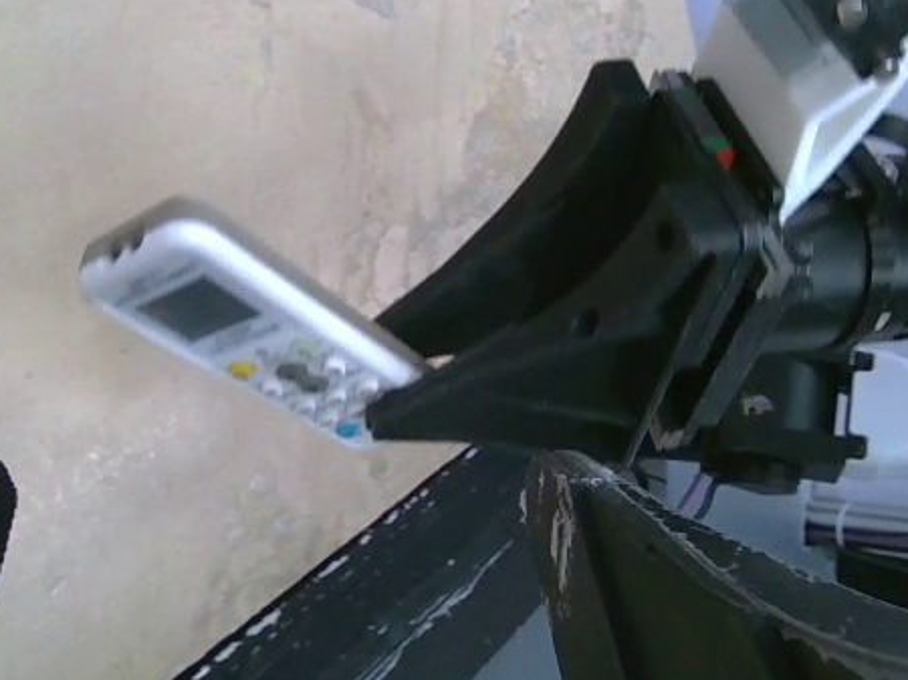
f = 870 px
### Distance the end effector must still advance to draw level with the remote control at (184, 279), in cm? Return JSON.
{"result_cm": 7.6}

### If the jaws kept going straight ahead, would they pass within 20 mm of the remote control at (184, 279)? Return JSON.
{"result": false}

